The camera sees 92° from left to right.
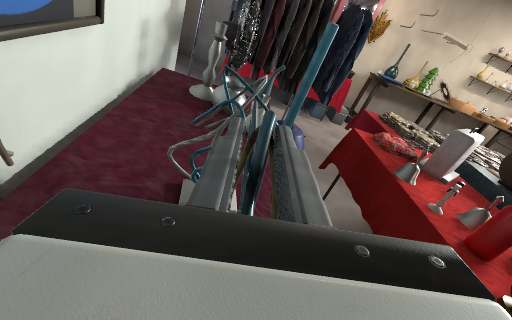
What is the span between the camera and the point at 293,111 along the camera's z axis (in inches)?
61.15

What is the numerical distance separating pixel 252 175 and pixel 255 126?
122 millimetres

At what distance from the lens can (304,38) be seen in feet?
6.356

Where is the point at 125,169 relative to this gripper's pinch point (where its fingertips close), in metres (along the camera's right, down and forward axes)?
(-0.338, 0.046, 0.424)

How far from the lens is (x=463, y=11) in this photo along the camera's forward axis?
407.8cm

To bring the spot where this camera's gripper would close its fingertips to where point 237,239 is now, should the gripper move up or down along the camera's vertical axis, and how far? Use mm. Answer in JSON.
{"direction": "down", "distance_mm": 44}

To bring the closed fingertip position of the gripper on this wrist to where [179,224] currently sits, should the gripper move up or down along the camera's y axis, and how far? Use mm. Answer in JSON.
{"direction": "down", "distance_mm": 40}

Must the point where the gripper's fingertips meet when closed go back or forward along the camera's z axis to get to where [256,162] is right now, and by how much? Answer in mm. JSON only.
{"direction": "back", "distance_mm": 71}

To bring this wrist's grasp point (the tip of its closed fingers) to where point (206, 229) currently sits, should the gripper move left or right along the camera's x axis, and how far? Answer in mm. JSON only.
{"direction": "left", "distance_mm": 17}

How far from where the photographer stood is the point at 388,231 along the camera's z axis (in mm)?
1228

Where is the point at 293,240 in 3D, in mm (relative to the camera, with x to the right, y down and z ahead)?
(11, 24, 73)

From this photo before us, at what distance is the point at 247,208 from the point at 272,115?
0.058 m

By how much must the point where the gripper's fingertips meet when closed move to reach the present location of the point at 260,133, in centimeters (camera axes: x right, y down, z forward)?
(0.0, 0.7, -7.3)

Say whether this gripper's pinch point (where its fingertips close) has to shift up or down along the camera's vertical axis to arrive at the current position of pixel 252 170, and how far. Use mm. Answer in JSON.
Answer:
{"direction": "down", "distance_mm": 27}

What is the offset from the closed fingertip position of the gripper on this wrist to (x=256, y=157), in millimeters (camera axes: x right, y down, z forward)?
(-3, 20, -71)

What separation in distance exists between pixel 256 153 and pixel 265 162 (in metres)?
0.151

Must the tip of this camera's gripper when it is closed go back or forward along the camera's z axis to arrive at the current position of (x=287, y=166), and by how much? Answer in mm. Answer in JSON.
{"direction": "back", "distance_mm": 68}

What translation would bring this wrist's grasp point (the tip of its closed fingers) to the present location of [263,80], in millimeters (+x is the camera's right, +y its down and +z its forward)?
(12, -141, 293)

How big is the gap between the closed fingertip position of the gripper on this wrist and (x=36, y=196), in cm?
53.1

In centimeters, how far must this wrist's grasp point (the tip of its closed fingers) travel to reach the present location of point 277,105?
373.6
